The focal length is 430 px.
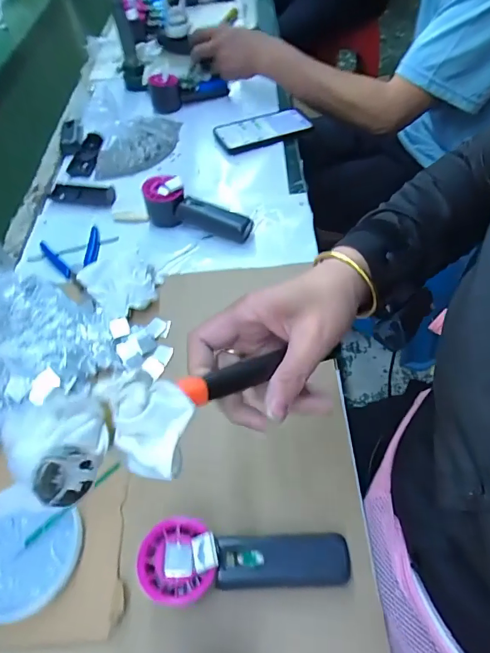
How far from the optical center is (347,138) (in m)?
0.861

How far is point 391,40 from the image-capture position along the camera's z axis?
2.116m

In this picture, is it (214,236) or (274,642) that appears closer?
(274,642)

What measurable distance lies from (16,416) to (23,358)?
0.060m

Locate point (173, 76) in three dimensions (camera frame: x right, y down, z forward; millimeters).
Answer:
(-137, -479, 820)

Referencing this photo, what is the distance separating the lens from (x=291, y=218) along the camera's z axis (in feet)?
2.029

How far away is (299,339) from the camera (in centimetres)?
28.7

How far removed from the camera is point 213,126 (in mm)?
772

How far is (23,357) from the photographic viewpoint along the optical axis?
17.46 inches

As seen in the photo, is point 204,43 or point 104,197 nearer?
point 104,197

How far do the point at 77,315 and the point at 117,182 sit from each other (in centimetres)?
27.9

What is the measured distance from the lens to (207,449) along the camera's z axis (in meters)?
0.382

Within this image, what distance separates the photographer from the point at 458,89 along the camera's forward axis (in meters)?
0.685

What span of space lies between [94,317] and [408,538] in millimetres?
403

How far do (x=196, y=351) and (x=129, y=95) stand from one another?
799 millimetres

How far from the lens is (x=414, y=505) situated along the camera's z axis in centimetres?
34.5

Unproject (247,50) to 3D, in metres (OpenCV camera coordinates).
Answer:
(0.004, -0.488, 0.756)

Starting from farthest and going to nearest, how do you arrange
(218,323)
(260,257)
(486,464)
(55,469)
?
(260,257), (218,323), (486,464), (55,469)

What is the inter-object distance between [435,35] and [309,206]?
0.330 metres

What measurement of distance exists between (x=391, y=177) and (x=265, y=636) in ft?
3.048

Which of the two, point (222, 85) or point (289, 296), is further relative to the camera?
point (222, 85)

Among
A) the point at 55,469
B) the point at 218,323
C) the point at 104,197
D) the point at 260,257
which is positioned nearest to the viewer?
the point at 55,469

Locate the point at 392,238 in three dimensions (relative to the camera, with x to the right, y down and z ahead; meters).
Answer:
(0.118, -0.071, 0.343)
